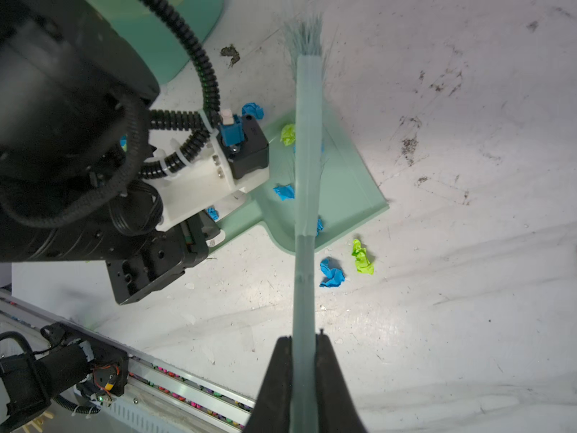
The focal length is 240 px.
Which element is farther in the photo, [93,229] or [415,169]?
[415,169]

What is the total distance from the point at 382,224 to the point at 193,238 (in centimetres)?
19.2

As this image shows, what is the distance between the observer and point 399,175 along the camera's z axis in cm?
25.6

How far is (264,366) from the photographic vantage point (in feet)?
1.091

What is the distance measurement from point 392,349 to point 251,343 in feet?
0.592

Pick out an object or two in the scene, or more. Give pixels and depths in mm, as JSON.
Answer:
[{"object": "pale green brush", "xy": [309, 149], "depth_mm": 91}]

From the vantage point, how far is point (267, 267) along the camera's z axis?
1.057 feet

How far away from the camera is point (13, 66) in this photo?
7.5 cm

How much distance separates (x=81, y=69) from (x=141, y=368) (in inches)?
18.86

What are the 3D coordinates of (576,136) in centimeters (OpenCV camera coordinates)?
(25.5, -6.6, 20.0)

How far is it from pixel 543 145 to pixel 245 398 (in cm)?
44.3

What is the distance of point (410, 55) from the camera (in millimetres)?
244

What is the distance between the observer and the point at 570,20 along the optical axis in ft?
0.642

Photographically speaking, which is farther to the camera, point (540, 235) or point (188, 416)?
point (188, 416)

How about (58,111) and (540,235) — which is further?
(540,235)

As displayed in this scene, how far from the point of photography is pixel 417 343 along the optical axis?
0.853 feet

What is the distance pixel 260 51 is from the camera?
306 millimetres

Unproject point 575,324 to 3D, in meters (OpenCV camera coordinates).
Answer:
(0.260, 0.091, 0.209)
